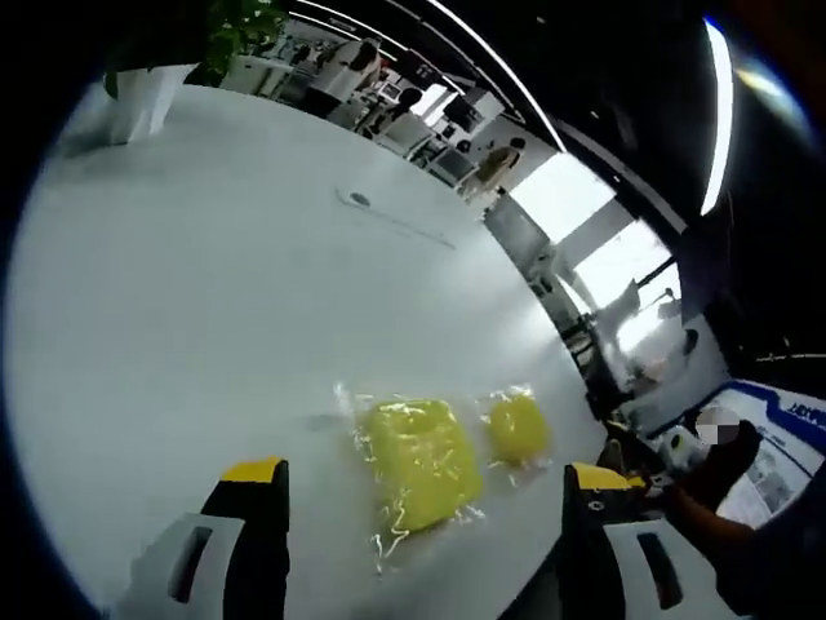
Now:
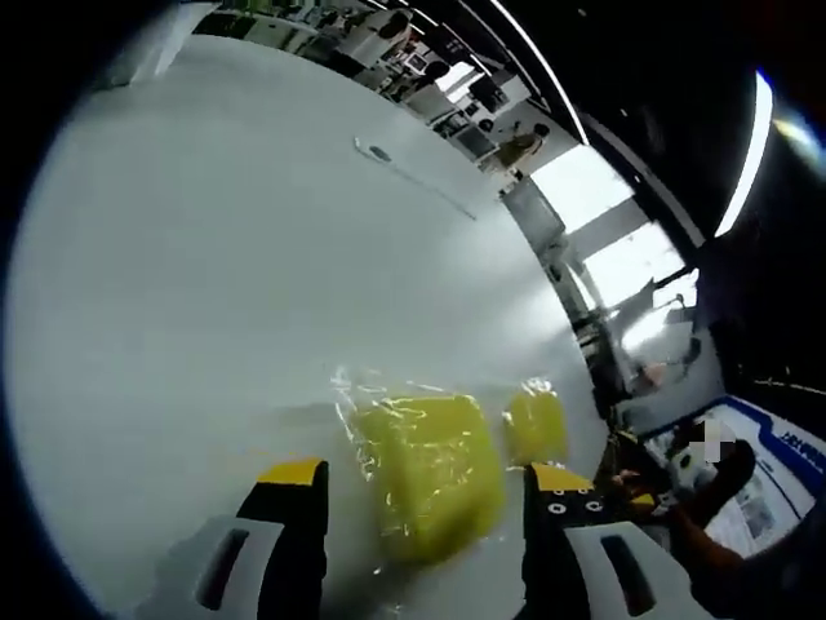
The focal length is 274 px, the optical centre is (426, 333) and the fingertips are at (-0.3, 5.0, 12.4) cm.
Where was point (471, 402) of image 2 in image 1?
[444, 405]
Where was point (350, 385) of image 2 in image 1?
[349, 394]
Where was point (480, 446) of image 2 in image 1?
[452, 437]
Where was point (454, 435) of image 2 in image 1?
[427, 428]
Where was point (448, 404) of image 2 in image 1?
[424, 407]
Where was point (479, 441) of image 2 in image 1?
[450, 433]
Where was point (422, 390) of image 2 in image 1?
[407, 400]
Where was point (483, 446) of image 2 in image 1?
[454, 437]
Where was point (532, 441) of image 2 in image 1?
[512, 438]
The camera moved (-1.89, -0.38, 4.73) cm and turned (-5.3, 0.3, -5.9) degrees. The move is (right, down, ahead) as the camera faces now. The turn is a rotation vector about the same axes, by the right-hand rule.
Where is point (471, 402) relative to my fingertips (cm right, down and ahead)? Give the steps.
In image 1: (444, 405)
Lens distortion: small
Without the rotation = (444, 405) rotated by (5.3, -0.3, 5.9) degrees = (436, 380)
Disparity in x = 436 - 471 = -35 px
Pixels from centre = 436 - 426 = 10 px
Depth = (focal length * move right - pixels from centre * move ahead) / disparity = (274 * (-1.89) - 10 * 4.73) / (-35) = (-517.86 - 47.3) / (-35) = -565.16 / (-35) = 16.1 cm
Right of the camera ~ 2.8 cm
Down from the camera ~ 4.1 cm
From the fingertips = (right, down, depth) - fingertips = (2.8, 4.1, 16.1) - (-0.3, 5.0, 12.4) = (3.1, -0.9, 3.7) cm
Would closing now pinch that exact spot? no
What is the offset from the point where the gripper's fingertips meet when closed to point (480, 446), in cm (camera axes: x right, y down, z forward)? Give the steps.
In image 1: (452, 437)
Lens distortion: too large to triangulate
Estimated depth ~ 15.2 cm
Right of the camera ~ 3.3 cm
Down from the camera ~ 6.7 cm
From the fingertips = (right, down, depth) - fingertips = (3.3, 6.7, 15.2) - (-0.3, 5.0, 12.4) = (3.6, 1.7, 2.8) cm
Would closing now pinch that exact spot? no
